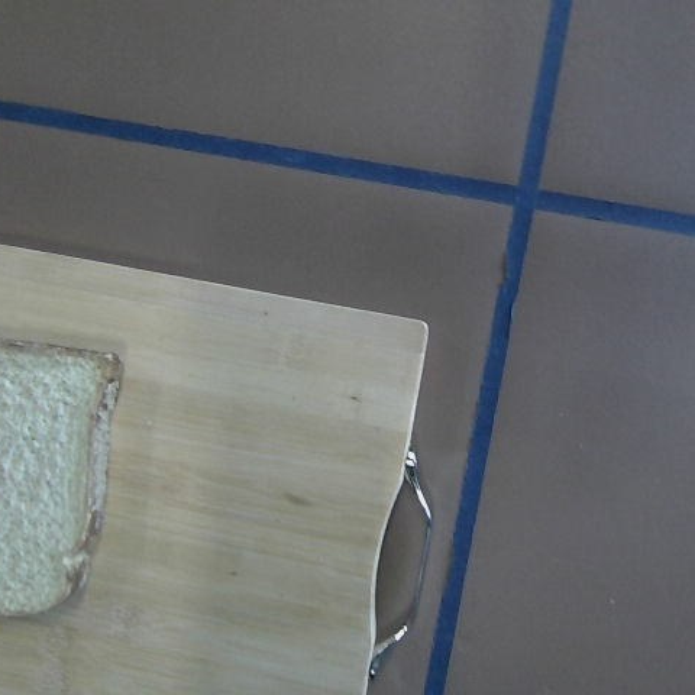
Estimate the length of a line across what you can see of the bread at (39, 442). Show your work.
True span ≈ 13.9 cm
Opposite edges: (39, 345), (39, 611)
Span in the image = 611 - 345 = 266 px
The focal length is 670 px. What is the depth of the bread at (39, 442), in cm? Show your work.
Distance from the camera = focal length × true span / span in the image = 670 × 13.9 / 266 = 35.0 cm
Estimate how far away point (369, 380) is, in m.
0.337
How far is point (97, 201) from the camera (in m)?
0.358
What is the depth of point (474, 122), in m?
0.346
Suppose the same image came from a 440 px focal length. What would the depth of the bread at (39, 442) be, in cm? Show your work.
Distance from the camera = focal length × true span / span in the image = 440 × 13.9 / 266 = 23.0 cm
